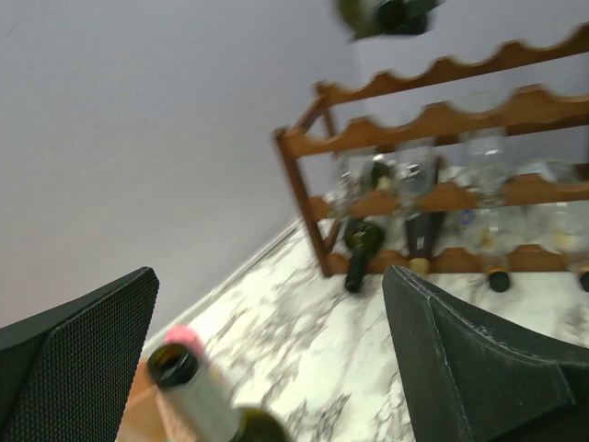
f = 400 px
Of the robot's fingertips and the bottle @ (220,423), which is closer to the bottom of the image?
the bottle @ (220,423)

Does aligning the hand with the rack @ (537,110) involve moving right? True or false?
true

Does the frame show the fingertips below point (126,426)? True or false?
false

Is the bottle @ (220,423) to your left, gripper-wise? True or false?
true

